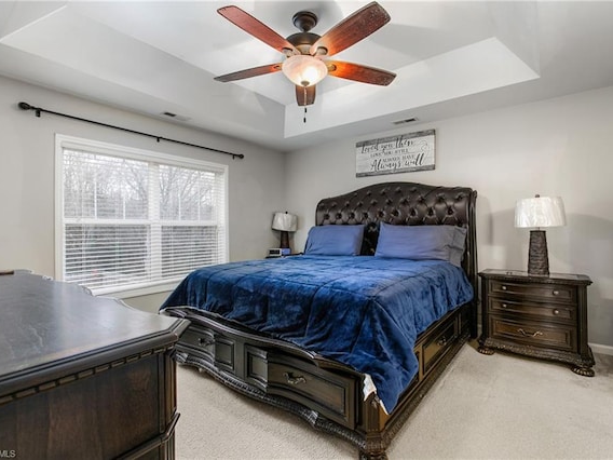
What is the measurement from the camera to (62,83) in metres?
2.78

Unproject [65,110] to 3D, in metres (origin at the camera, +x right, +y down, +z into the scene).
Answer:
(-2.24, -1.11, 2.99)

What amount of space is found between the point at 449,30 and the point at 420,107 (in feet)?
2.54

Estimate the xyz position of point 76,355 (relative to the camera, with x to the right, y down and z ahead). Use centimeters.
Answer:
(-43, 23, 60)

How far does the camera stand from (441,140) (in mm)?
3718

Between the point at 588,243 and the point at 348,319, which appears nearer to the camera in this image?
the point at 348,319

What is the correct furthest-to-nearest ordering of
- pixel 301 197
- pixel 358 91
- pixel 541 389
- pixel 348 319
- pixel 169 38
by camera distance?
pixel 301 197, pixel 358 91, pixel 169 38, pixel 541 389, pixel 348 319

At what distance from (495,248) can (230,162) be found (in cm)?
350

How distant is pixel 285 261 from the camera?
307 centimetres

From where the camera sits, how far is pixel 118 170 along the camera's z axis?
3.39 m

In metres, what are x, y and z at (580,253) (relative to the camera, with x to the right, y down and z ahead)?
(2.57, 0.22, 2.87)

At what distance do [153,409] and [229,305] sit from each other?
1582 mm

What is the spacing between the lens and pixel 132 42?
278cm

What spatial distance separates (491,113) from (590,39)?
4.27 ft

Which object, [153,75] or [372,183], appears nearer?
[153,75]

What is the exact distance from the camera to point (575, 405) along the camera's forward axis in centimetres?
197

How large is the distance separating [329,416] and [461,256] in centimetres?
218

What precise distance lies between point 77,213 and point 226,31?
2.20 metres

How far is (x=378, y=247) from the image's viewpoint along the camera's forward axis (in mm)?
3517

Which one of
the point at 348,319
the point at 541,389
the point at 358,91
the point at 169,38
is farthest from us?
the point at 358,91

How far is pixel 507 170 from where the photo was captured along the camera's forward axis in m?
3.26

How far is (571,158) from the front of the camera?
2.92 meters

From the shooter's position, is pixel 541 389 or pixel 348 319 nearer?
pixel 348 319
